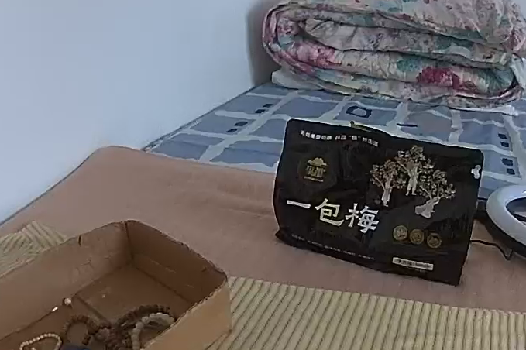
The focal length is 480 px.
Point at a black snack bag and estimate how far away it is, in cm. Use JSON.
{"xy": [359, 194], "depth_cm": 54.0}
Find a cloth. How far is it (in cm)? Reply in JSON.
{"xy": [415, 41], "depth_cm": 116.5}
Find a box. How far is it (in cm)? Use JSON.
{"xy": [118, 268], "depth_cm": 51.0}
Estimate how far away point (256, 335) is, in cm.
44.1
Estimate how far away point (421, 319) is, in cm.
46.1
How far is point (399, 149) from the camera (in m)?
0.51
